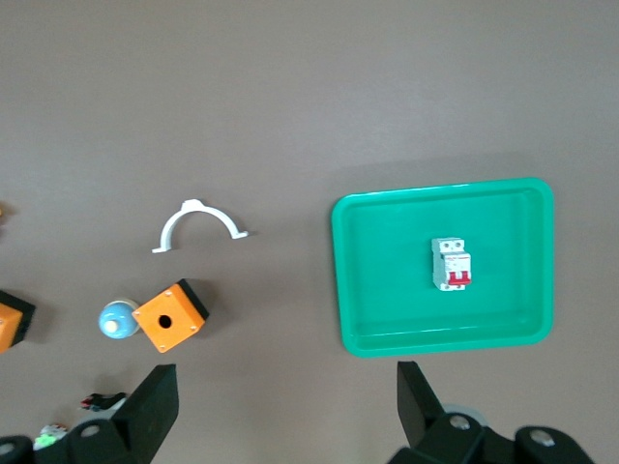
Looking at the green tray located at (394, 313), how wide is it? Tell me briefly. 0.329 metres, roughly.
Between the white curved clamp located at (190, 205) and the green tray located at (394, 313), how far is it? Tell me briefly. Around 0.371 metres.
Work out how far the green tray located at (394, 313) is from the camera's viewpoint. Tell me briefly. About 0.615 metres from the camera.
